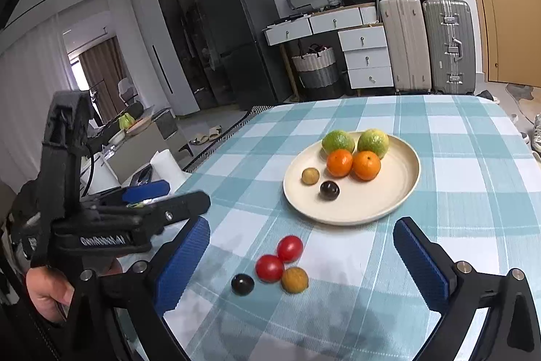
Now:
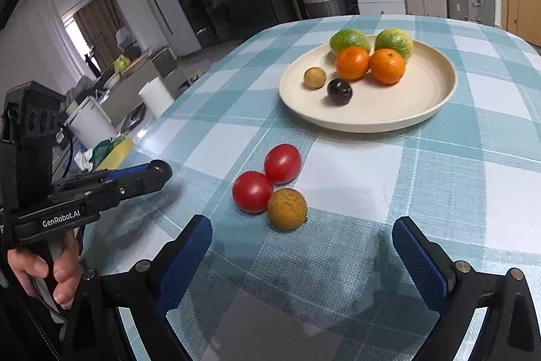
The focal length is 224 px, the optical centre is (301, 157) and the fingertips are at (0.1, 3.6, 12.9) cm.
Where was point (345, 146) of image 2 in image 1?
[333, 234]
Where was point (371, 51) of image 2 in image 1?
[355, 149]
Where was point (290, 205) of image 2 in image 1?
[297, 276]
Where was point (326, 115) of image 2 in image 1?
[319, 211]
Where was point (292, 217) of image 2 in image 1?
[298, 284]
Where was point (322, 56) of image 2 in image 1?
[316, 152]
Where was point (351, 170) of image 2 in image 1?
[337, 252]
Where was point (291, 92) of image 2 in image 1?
[292, 189]
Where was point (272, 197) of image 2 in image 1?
[284, 272]
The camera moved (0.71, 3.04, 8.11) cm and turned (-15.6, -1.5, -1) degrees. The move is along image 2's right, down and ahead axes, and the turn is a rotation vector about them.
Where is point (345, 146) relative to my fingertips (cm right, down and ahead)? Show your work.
Match in image 1: (333, 234)
Lens distortion: too large to triangulate
Depth ≈ 19.2 cm
Right of the camera = (x − centre x) × depth / focal length = (345 − 301) × 19.2 / 224 = 3.8 cm
Down from the camera = (y − centre y) × depth / focal length = (146 − 157) × 19.2 / 224 = -0.9 cm
Offset = (right, down, depth) − fingertips = (3.8, -0.9, 19.2) − (0.1, 3.6, 12.9) = (3.7, -4.5, 6.3) cm
Is that point where the fingertips would close? no
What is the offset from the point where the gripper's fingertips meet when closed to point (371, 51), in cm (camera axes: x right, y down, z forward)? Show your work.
Match in image 1: (355, 149)
Lens distortion: too large to triangulate
Depth ≈ 27.6 cm
Right of the camera ≈ 9.7 cm
Down from the camera ≈ -14.9 cm
Offset = (right, down, depth) − fingertips = (9.7, -14.9, 27.6) − (0.1, 3.6, 12.9) = (9.6, -18.5, 14.7) cm
Is that point where the fingertips would close? no
